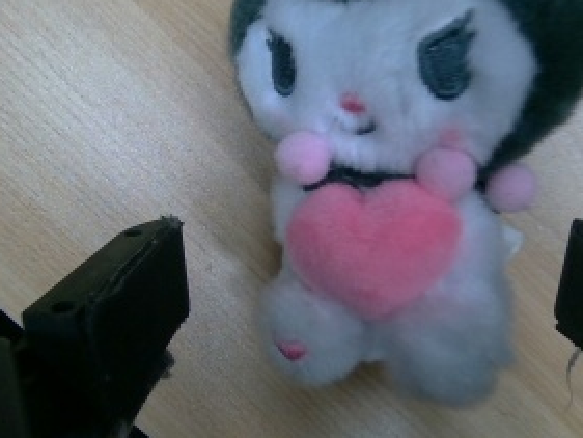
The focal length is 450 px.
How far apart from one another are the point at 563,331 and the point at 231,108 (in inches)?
3.82

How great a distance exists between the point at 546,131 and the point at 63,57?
0.400 ft

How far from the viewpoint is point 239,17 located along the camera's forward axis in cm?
9.1

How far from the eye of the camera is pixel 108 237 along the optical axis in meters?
0.133

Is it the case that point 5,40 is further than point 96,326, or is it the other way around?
point 5,40

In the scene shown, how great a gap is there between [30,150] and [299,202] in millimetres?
89

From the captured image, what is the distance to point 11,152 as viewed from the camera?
133mm

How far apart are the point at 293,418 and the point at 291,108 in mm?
95

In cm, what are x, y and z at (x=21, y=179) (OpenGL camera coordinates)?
(-7.5, 1.1, -13.4)

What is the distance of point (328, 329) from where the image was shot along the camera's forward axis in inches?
3.28

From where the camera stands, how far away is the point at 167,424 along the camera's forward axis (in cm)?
14.0

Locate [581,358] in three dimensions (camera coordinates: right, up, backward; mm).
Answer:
(86, -41, -125)

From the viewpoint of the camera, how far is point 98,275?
0.073m

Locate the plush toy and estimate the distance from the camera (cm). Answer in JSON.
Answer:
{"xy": [403, 173], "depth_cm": 8.0}

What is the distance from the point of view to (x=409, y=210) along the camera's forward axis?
0.077 metres

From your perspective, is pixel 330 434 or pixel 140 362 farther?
pixel 330 434

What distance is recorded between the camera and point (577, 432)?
128 millimetres
